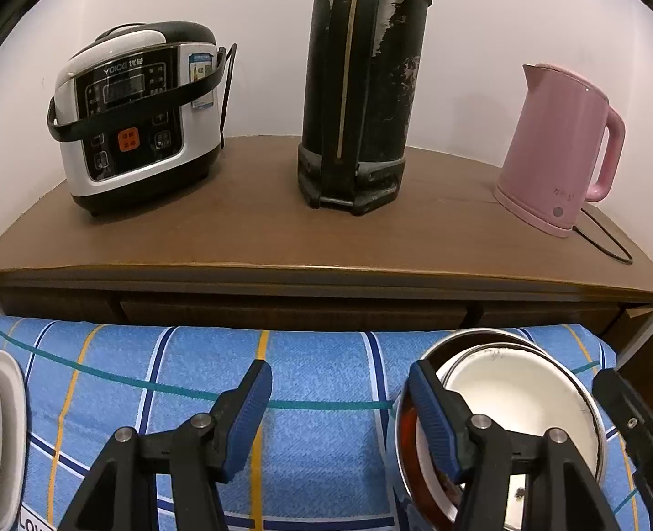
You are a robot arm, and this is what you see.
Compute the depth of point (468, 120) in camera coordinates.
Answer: 47.2 cm
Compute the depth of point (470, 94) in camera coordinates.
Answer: 43.6 cm
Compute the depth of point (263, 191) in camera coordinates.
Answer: 28.8 cm
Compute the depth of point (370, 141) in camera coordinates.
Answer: 22.5 cm
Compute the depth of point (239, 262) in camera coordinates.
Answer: 19.4 cm
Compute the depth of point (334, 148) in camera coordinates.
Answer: 22.3 cm
